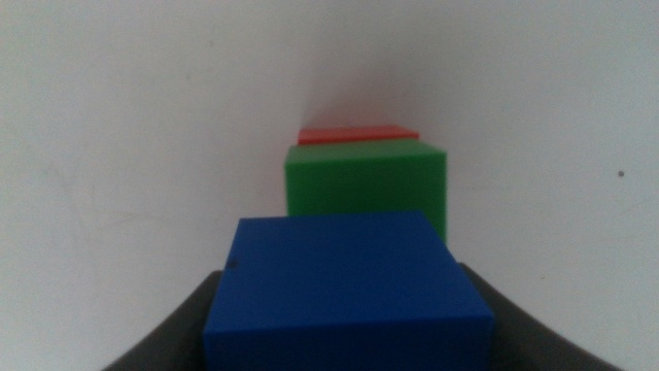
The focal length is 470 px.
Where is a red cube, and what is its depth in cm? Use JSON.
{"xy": [357, 134], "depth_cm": 22.1}
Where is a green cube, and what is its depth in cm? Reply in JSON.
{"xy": [365, 192], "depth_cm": 17.5}
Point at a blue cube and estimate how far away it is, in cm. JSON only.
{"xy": [346, 294], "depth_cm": 10.6}
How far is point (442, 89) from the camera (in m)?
0.237
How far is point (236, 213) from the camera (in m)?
0.234
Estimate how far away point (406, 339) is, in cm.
9.7
